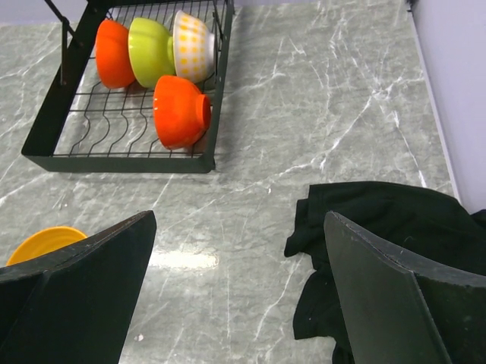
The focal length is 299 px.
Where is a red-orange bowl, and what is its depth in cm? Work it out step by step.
Location: (114, 52)
Opposite edges: (107, 19), (117, 87)
Span in the image = √((117 − 107)² + (87 − 19)²) = 69 px
Actual span ≈ 10.8 cm
Distance = focal length × actual span / span in the image = 299 × 10.8 / 69 = 46.8 cm
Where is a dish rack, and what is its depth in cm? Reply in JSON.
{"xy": [114, 162], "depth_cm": 43.4}
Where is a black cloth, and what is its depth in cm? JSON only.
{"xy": [410, 216], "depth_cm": 38.4}
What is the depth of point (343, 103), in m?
0.50
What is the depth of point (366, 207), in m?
0.40
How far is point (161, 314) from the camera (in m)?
0.40
